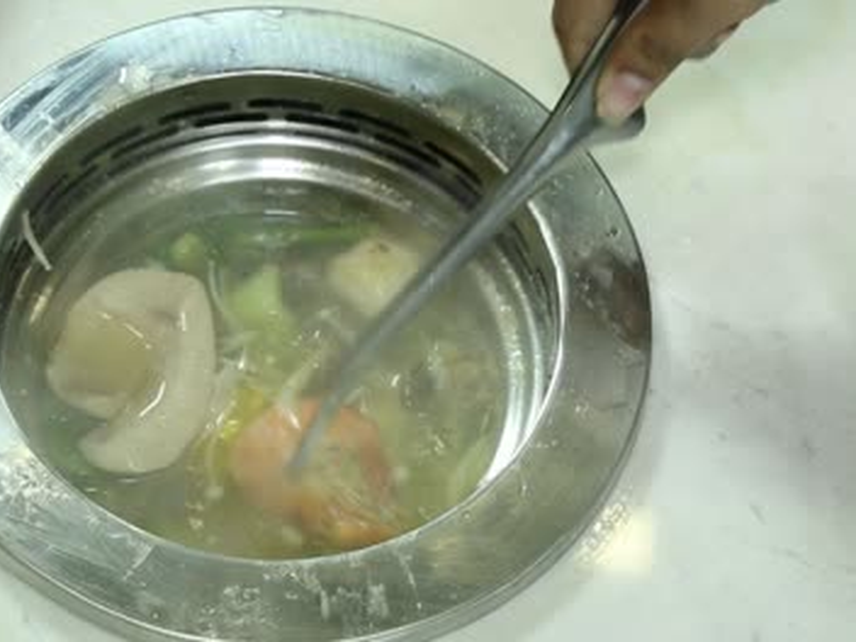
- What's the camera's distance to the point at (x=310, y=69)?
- The camera is 67.8 cm from the point at (x=310, y=69).
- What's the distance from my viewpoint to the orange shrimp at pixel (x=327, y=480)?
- Approximately 64.7 cm.
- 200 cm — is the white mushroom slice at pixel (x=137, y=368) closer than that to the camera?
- Yes.
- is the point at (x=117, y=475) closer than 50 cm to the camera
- No.
